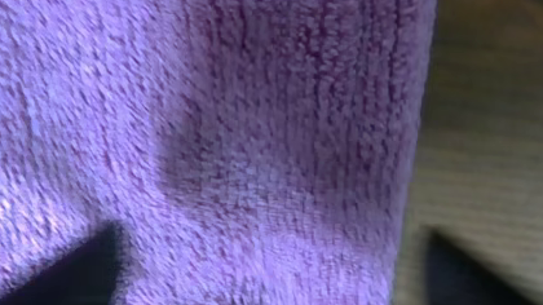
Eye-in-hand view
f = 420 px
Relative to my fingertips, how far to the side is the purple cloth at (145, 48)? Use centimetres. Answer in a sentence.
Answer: I'd say 3.1 cm left.
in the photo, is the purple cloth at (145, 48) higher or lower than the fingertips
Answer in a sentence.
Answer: In the photo, the purple cloth at (145, 48) appears higher than the fingertips.
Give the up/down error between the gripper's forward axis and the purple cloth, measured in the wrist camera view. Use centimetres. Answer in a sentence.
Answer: The purple cloth is 4.0 cm up.
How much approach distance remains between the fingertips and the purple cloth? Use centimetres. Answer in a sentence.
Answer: It's 2.9 cm.
